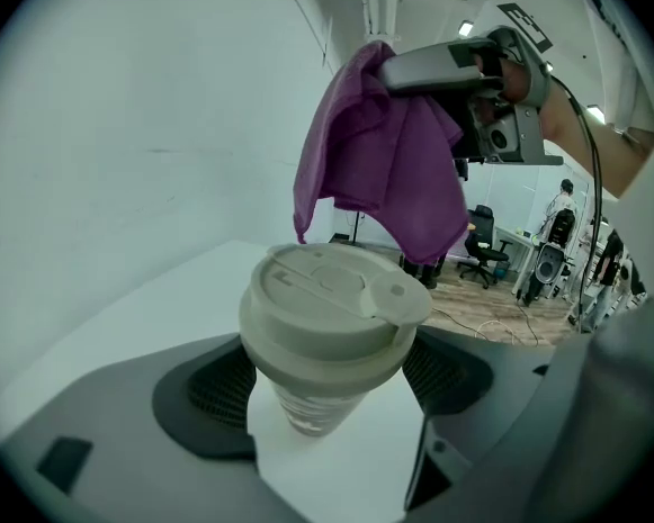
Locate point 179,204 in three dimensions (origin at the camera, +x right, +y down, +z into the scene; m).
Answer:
(-0.426, -0.161, 0.378)

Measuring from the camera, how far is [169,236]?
14.53 inches

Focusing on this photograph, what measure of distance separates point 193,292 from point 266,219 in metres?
0.621

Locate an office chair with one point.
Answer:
[483,241]

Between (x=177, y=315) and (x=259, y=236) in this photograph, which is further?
(x=259, y=236)

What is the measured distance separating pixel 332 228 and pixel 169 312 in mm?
2519

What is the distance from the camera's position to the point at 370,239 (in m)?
2.757

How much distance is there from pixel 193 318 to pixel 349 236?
2.656m

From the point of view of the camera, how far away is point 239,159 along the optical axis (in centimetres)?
55.9

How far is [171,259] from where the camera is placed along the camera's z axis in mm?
388

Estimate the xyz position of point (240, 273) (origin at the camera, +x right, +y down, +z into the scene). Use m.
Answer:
(-0.220, 0.033, 0.402)

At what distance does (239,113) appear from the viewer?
1.529ft

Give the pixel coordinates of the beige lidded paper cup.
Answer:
(333, 309)

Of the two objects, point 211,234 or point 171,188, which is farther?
point 211,234

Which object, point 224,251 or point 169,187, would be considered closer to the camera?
point 169,187

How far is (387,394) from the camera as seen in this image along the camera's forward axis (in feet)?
0.666

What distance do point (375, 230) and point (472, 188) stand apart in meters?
1.767

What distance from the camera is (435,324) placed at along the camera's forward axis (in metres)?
1.386

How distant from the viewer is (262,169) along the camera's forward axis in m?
0.723
